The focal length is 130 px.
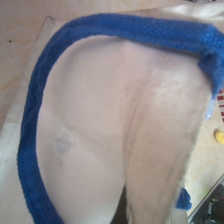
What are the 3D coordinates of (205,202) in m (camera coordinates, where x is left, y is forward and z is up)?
(-0.347, 0.415, -0.315)

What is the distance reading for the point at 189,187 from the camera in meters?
0.404

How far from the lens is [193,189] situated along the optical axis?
41.0cm

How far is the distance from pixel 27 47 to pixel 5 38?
35 mm

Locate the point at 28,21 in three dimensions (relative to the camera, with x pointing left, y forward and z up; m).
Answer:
(0.169, 0.292, 0.177)

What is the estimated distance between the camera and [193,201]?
0.407 m

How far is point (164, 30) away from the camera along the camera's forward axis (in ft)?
0.196

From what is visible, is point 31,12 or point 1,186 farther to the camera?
point 31,12

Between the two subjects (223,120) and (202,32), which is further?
(223,120)

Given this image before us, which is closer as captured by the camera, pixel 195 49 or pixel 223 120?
pixel 195 49

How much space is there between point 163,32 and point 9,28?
1.091 ft

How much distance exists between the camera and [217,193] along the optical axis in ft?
1.446

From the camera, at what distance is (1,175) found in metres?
0.255

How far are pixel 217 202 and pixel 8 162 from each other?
62.6cm

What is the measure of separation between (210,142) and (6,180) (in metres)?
0.627

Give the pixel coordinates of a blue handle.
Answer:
[31,124]

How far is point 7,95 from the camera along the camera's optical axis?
0.880 ft

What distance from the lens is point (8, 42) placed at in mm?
277
